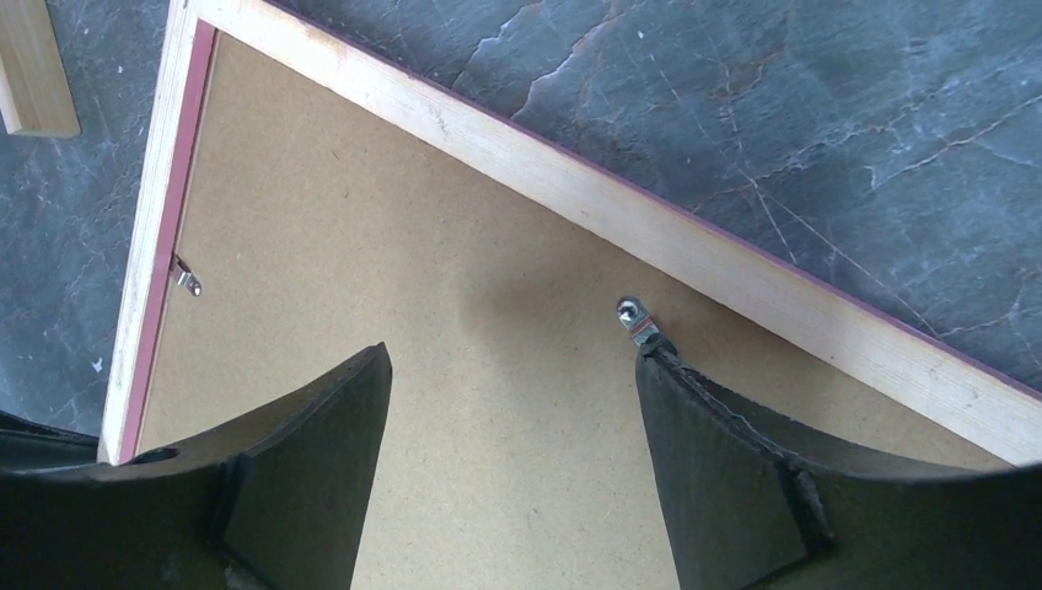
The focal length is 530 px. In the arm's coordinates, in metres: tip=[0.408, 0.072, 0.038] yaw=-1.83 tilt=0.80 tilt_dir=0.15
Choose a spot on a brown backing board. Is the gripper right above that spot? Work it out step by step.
Brown backing board: at (356, 245)
Spot straight below the gripper: (539, 339)
Offset right in the image ≈ -0.069 m
Offset up in the image ≈ 0.028 m
Image right, in the arm's axes = (cos(yaw), sin(yaw)) = (cos(-1.83), sin(-1.83)) = (-0.256, -0.967)
Image up, in the arm's axes = (-sin(yaw), cos(yaw)) = (0.967, -0.256)
Move = offset right × image right + offset up × image up = -0.069 × (-0.256, -0.967) + 0.028 × (0.967, -0.256) = (0.045, 0.060) m
Target = tip + move = (0.408, 0.072) + (0.045, 0.060) = (0.453, 0.132) m
Distance to move = √(0.045² + 0.060²) = 0.075 m
Lined up (within 0.02 m)? 0.075 ≥ 0.02, so no
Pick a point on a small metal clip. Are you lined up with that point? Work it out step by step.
Small metal clip: at (182, 273)
Spot straight below the gripper: (539, 339)
Offset right in the image ≈ -0.162 m
Offset up in the image ≈ 0.014 m
Image right, in the arm's axes = (cos(yaw), sin(yaw)) = (cos(-1.83), sin(-1.83)) = (-0.256, -0.967)
Image up, in the arm's axes = (-sin(yaw), cos(yaw)) = (0.967, -0.256)
Move = offset right × image right + offset up × image up = -0.162 × (-0.256, -0.967) + 0.014 × (0.967, -0.256) = (0.055, 0.153) m
Target = tip + move = (0.408, 0.072) + (0.055, 0.153) = (0.463, 0.225) m
Distance to move = √(0.055² + 0.153²) = 0.163 m
Lined up (within 0.02 m)? 0.163 ≥ 0.02, so no
